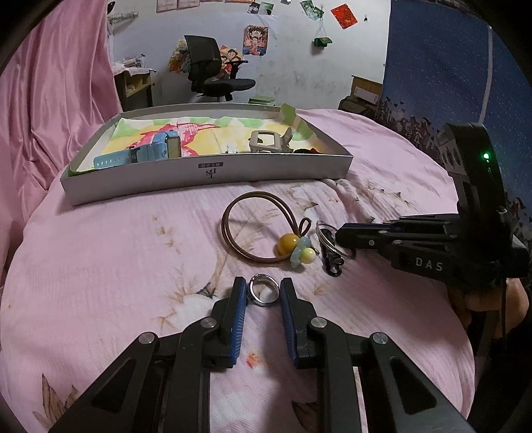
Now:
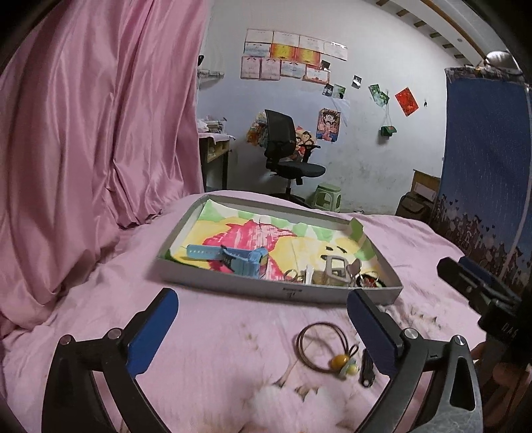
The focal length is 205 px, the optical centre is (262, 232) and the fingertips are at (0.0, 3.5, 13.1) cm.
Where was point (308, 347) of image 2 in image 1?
[241, 231]
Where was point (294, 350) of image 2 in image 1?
[222, 239]
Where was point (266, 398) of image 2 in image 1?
[192, 314]
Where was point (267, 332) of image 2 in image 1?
[186, 224]
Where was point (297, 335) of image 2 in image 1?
[221, 216]
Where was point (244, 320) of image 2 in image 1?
[156, 213]
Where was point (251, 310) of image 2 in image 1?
[165, 202]
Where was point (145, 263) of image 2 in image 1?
[58, 199]
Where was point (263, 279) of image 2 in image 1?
[173, 159]
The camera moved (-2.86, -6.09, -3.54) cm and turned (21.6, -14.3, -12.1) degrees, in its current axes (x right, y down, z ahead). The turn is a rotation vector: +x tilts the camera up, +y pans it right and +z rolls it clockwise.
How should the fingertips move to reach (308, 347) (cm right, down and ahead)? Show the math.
In image 1: (241, 231)
Lens distortion: too large to triangulate
Depth by eye: about 17.7 cm
Right of the camera: about 4.5 cm
Down from the camera: about 11.5 cm
From the fingertips = (right, down, depth) - fingertips = (4.5, 11.5, 17.7) - (0.0, 3.5, 13.1) = (4.5, 8.0, 4.6) cm
If I closed now, would that point be between the fingertips? no
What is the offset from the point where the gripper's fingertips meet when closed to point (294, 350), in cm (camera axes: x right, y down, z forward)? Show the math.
In image 1: (222, 239)
Lens distortion: too large to triangulate
Depth by eye: about 17.1 cm
Right of the camera: about 3.0 cm
Down from the camera: about 11.3 cm
From the fingertips = (right, down, depth) - fingertips = (3.0, 11.3, 17.1) - (0.0, 3.5, 13.1) = (3.0, 7.8, 4.0) cm
If I closed now, would that point be between the fingertips? no
